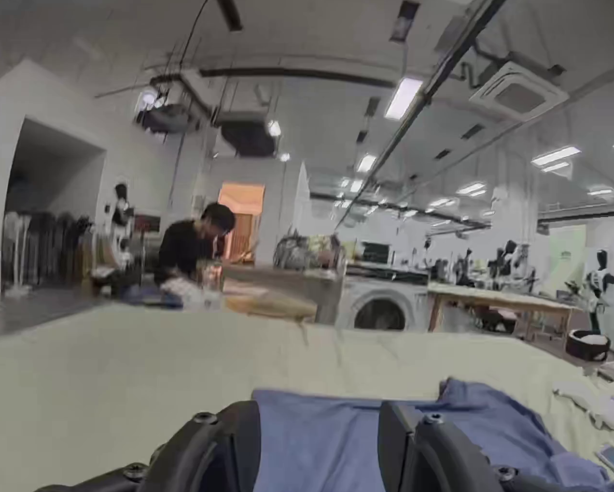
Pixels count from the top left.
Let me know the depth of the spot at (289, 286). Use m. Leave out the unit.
1.87
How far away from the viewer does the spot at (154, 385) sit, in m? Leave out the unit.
0.47
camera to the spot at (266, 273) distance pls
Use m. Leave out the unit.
1.83
